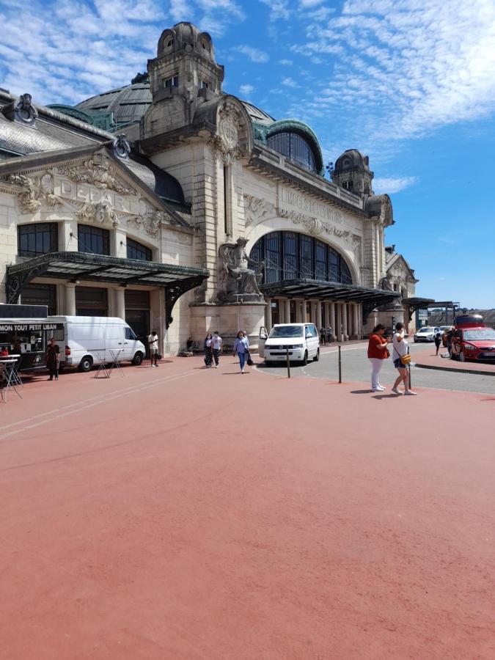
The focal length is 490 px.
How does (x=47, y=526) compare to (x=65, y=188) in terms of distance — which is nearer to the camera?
(x=47, y=526)

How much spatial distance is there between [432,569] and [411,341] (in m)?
50.0

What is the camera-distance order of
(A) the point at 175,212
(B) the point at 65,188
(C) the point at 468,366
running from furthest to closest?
(A) the point at 175,212
(B) the point at 65,188
(C) the point at 468,366

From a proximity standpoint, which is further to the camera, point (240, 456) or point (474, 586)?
point (240, 456)

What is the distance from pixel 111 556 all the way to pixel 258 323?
86.1 ft

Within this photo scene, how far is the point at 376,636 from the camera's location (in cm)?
293

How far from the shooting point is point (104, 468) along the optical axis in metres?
6.33

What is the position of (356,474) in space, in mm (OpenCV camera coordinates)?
(1305, 1729, 5867)

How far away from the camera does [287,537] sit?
13.9 feet

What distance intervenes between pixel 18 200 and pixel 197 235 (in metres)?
11.4

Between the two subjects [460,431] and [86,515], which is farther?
[460,431]

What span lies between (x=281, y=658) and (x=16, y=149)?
80.5 feet

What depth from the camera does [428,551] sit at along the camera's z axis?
3943 mm

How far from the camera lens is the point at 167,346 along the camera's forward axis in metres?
28.4

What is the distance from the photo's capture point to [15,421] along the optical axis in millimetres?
9836

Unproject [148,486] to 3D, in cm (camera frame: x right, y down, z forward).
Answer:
(-113, 178, 559)

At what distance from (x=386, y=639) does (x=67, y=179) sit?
23833 mm

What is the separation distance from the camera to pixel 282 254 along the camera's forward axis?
40.3 m

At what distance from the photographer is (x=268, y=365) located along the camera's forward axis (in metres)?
21.5

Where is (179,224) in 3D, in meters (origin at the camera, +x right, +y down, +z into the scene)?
(-4.02, -6.24, 28.94)

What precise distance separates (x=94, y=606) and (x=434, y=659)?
83.3 inches

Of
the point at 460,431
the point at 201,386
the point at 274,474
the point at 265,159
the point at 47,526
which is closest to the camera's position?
the point at 47,526

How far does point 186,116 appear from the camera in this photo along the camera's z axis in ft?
106
